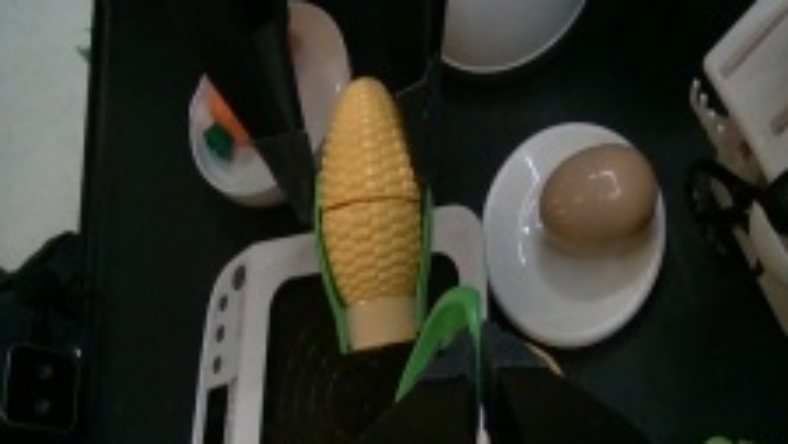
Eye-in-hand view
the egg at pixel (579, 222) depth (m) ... 0.276
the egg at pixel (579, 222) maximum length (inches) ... 2.2
